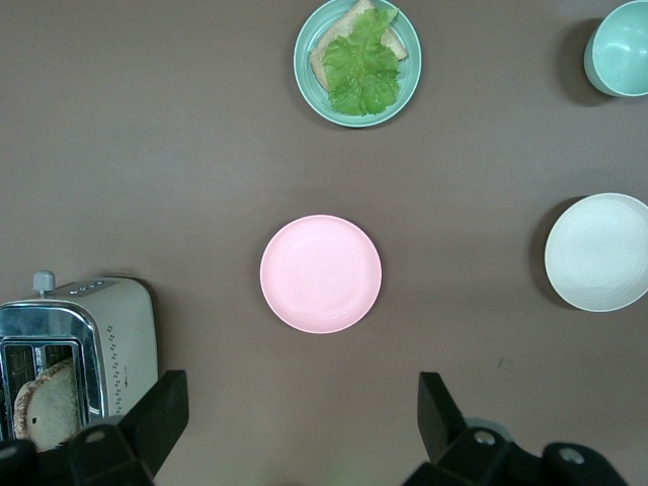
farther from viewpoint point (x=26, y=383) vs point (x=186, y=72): Point (x=186, y=72).
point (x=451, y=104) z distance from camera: 63 cm.
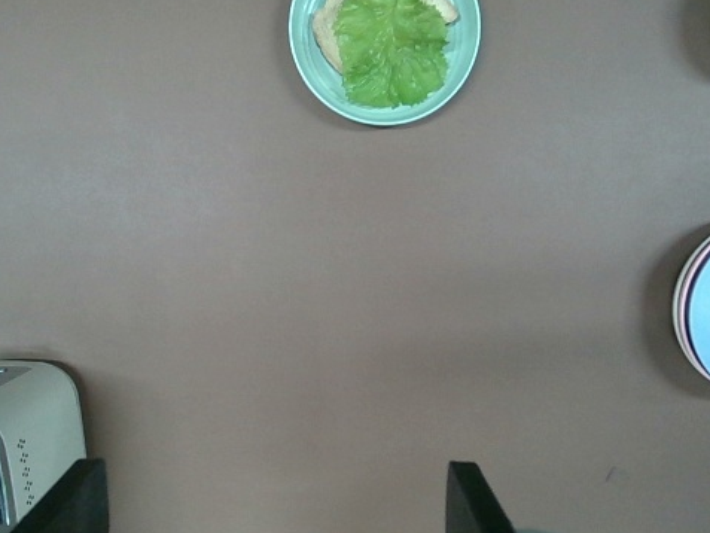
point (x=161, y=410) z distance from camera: 63 cm.
